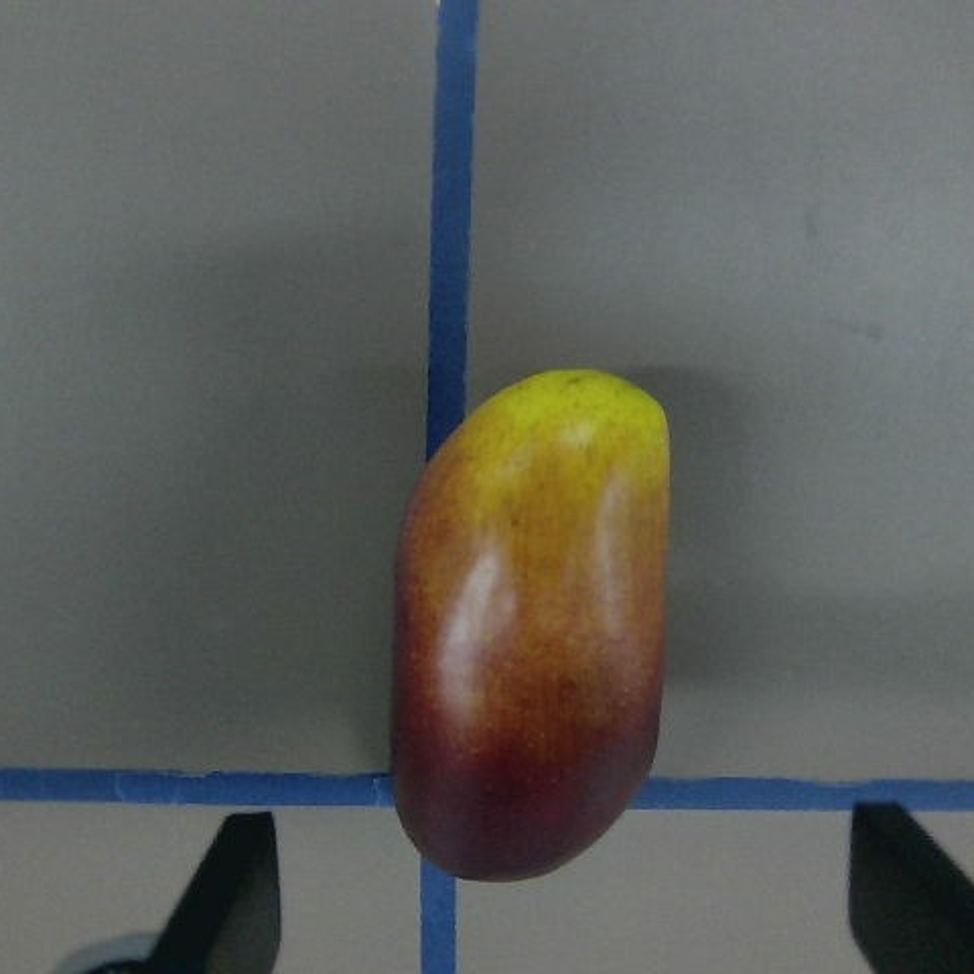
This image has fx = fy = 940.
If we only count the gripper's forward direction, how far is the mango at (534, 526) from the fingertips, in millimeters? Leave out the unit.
34
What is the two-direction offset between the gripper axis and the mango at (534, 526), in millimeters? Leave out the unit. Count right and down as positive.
-3, -47
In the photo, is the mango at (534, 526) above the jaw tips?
yes
